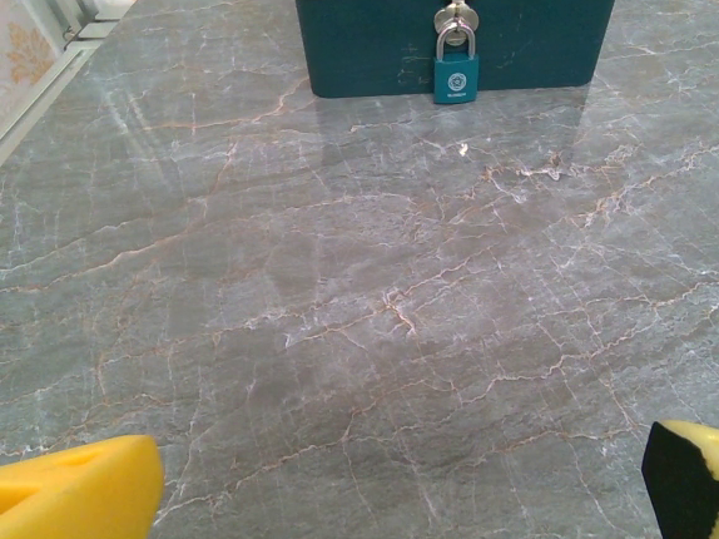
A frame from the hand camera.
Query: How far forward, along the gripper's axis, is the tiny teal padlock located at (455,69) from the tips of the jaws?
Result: 22.0 cm
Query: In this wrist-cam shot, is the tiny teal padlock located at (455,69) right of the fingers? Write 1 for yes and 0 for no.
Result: 1
